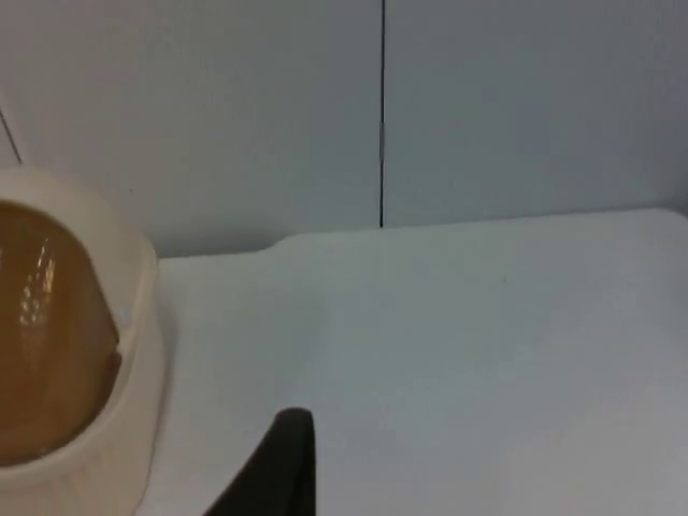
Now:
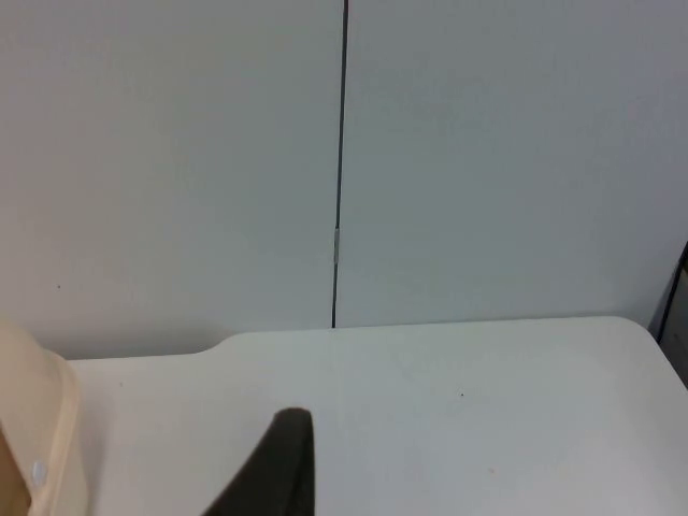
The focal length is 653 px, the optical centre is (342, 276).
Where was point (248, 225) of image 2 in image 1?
[298, 122]
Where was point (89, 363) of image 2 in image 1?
[160, 263]
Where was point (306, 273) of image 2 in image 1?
[354, 171]
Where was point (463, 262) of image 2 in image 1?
[506, 155]
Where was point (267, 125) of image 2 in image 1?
[312, 17]
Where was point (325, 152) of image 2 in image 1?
[367, 42]
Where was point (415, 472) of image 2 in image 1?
[461, 344]
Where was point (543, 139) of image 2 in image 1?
[580, 19]
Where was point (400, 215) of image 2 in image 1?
[442, 107]
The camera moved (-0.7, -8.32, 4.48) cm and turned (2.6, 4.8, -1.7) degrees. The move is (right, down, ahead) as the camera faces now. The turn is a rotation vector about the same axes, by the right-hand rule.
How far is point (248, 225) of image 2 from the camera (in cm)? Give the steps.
Same point in image 1: (298, 122)
Lens distortion: small
Without the rotation = (298, 122) rotated by (-2.6, -4.8, 1.7) degrees = (247, 150)
Parallax in y = 150 - 225 = -75 px
Pixels from centre = 150 - 276 = -126 px
Depth = (focal length · move down - pixels from centre · move ahead) / parallax = (653 · (-8.32) - (-126) · 4.48) / (-75) = (-5432.96 - (-564.48)) / (-75) = -4868.48 / (-75) = 64.9 cm
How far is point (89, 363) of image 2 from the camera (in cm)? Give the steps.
Same point in image 1: (160, 263)
Lens distortion: small
Without the rotation = (160, 263) rotated by (-2.6, -4.8, 1.7) degrees = (100, 286)
Parallax in y = 286 - 363 = -77 px
Pixels from centre = 286 - 276 = 10 px
Depth = (focal length · move down - pixels from centre · move ahead) / parallax = (653 · (-8.32) - 10 · 4.48) / (-77) = (-5432.96 - 44.8) / (-77) = -5477.76 / (-77) = 71.1 cm
